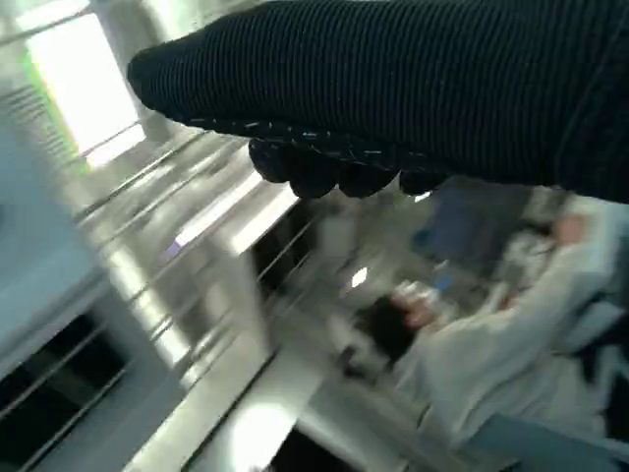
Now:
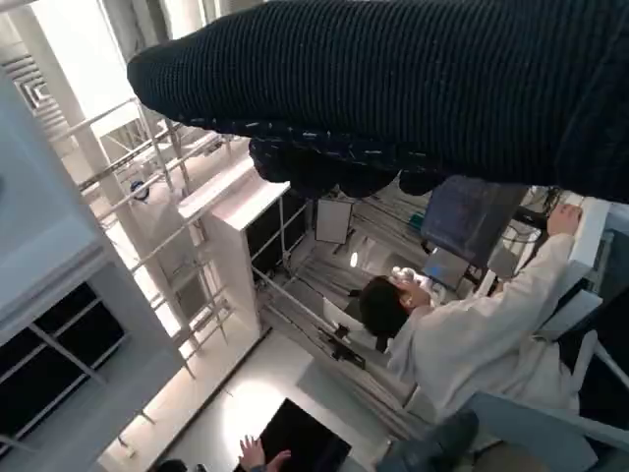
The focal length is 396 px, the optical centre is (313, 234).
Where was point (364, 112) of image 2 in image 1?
on the gripper
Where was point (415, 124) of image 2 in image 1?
on the gripper
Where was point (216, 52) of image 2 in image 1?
on the gripper
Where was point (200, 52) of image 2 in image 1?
on the gripper
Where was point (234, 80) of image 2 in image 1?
on the gripper
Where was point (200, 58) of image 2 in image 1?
on the gripper
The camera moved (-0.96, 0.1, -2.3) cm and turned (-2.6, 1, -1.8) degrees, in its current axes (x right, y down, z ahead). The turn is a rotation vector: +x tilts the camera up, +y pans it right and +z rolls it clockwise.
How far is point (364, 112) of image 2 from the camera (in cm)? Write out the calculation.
In image 1: it moves with the camera, so can't triangulate
Depth ≈ 6.5 cm
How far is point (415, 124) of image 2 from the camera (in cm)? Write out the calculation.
In image 1: it moves with the camera, so can't triangulate
Depth ≈ 6.3 cm
